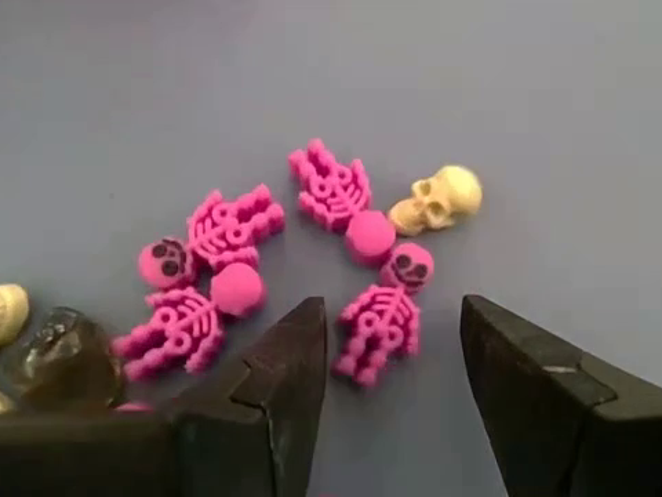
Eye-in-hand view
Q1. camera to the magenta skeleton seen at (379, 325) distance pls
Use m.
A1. 0.101

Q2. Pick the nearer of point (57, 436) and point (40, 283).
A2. point (57, 436)

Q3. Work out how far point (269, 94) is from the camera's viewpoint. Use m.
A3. 0.127

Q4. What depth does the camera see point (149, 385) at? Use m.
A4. 0.101

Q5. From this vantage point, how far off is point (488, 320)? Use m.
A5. 0.087

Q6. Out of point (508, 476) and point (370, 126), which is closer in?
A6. point (508, 476)

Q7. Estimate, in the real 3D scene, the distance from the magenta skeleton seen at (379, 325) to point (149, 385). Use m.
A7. 0.053

